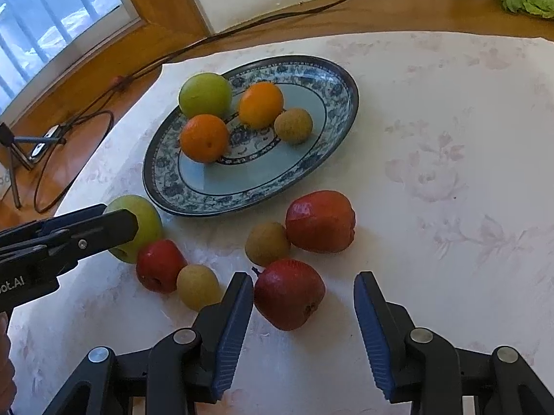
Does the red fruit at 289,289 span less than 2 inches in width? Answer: Yes
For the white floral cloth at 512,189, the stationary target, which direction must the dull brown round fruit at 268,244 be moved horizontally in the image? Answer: Right
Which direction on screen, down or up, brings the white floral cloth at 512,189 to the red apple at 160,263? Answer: Down
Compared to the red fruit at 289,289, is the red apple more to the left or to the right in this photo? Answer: Left
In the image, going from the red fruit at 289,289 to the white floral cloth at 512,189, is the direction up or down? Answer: Up
